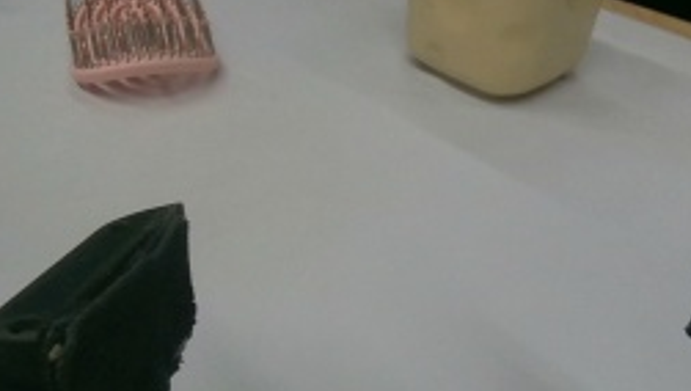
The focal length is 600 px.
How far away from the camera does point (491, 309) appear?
0.639 ft

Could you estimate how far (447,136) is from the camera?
281 millimetres

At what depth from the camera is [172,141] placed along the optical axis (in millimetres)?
269

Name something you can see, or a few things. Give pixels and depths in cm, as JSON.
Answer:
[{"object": "hairbrush", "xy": [136, 28], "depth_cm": 30.6}]

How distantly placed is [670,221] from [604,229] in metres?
0.03

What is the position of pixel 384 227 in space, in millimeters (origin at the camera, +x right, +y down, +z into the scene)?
(15, 12, 227)

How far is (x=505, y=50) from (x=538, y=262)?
0.12 meters

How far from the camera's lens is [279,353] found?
0.585 feet

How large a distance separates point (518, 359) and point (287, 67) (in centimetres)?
21.3

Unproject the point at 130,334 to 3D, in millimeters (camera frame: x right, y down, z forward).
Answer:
(-27, 17, 76)

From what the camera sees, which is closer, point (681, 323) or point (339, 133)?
point (681, 323)

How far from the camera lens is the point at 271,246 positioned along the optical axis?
0.22 meters

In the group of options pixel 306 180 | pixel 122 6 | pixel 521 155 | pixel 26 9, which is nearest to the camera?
pixel 306 180

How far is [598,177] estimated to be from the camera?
25.9 cm

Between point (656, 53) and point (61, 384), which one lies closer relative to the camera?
point (61, 384)

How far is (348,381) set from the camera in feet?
0.56

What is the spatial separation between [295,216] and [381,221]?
0.03 m

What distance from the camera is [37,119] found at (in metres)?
0.28
